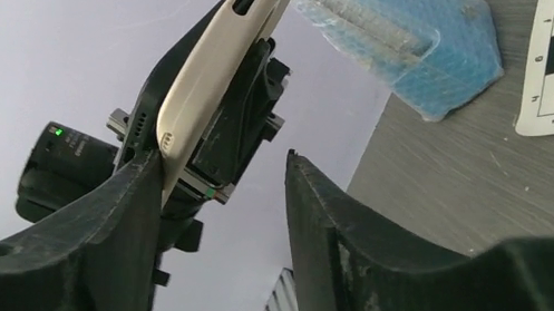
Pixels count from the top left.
Operator: How far does the hand have to reach forward to get level with the blue bubble-wrap pack in metres?
Robot: 0.270 m forward.
Operator: The gripper needs to line up with the beige phone case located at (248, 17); what side-to-side move does that take in metres?
Robot: 0.008 m right or so.
Operator: How far ahead of the fingertips, along the gripper's axis, is the beige phone case in metres?
Robot: 0.042 m more.
